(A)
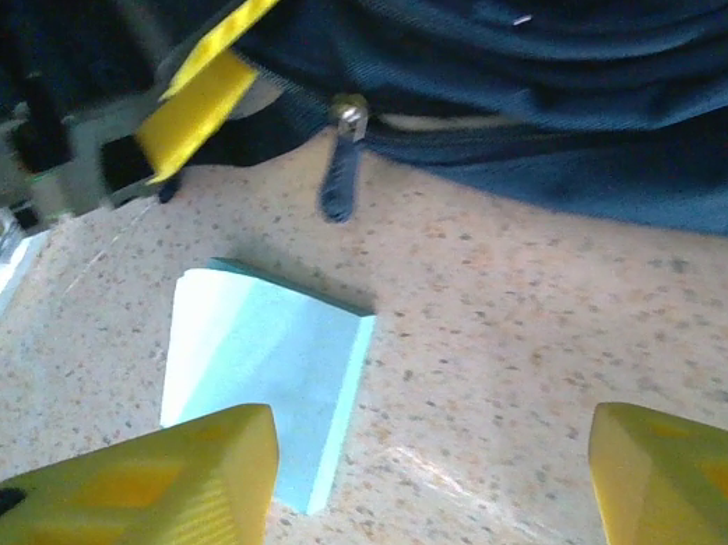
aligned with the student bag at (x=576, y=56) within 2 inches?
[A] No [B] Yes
A
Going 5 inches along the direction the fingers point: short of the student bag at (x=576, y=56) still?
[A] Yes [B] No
B
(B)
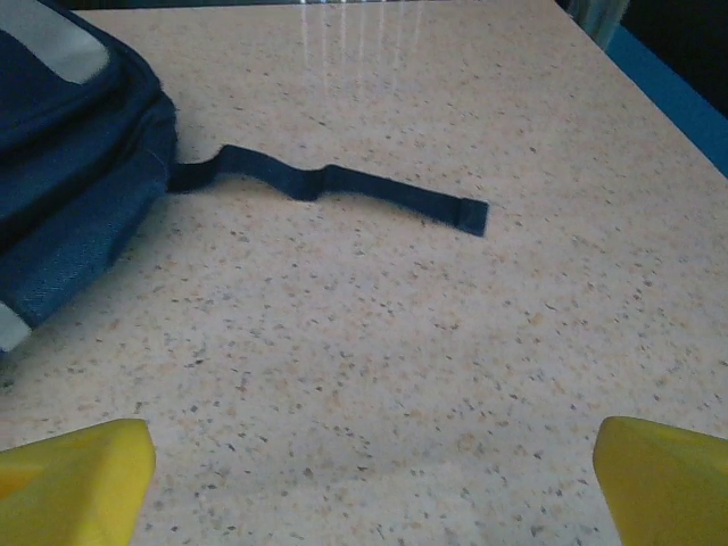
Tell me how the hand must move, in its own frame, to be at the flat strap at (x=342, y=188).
Left 0.6 inches / up 0.3 inches / forward 6.9 inches.
